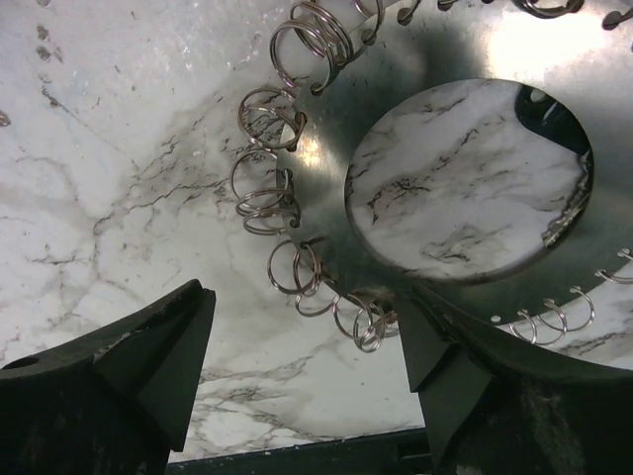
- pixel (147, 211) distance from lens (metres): 0.172
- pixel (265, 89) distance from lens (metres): 0.133
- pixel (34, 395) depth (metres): 0.058
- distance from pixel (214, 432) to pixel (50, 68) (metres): 0.244
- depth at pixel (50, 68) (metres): 0.141
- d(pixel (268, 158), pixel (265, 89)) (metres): 0.027
